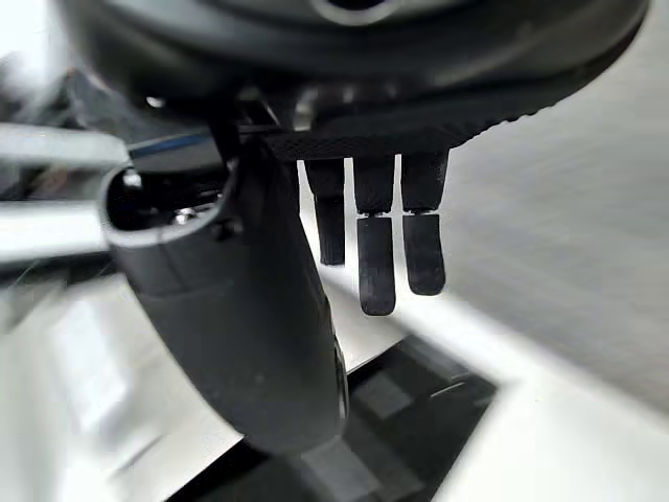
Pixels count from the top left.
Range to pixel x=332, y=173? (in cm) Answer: Around 15 centimeters
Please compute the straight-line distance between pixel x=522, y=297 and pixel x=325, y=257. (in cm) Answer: Around 51 centimeters
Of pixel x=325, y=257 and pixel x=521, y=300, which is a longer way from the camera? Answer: Pixel x=521, y=300
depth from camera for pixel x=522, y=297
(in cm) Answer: Around 57 centimeters
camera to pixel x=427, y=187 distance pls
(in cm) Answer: Around 13 centimeters
